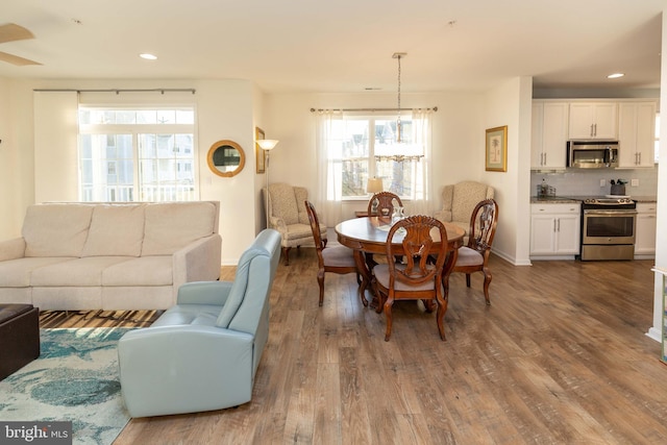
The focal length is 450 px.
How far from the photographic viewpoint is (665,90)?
129 inches

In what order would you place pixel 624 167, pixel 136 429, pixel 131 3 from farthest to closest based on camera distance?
pixel 624 167 > pixel 131 3 > pixel 136 429

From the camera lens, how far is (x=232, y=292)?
92.7 inches

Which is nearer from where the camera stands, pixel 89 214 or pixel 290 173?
pixel 89 214

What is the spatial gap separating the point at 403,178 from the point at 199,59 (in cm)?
362

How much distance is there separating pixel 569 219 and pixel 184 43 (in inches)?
211

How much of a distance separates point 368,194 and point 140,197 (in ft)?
11.1

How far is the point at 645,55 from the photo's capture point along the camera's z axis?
4785 millimetres

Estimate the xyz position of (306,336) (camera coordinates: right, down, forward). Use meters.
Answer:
(-0.21, 0.89, 3.49)

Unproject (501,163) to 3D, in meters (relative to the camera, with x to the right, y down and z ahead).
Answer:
(2.39, -0.84, 6.34)

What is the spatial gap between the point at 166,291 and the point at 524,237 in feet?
15.1

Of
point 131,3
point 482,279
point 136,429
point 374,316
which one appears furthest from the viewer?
point 482,279

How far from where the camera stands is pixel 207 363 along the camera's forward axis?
2.26 metres

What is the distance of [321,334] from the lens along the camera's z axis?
11.6 feet

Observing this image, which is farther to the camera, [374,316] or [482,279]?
[482,279]

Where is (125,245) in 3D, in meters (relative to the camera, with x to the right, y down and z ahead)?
(-2.02, 0.22, 4.34)

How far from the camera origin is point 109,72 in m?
5.47

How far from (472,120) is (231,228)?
4.13 meters

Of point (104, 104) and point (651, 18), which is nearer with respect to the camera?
point (651, 18)

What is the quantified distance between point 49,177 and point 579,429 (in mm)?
6465

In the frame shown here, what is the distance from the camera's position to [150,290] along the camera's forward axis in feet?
12.6

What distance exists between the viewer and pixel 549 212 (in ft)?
20.3

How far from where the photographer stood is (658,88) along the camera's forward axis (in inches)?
266
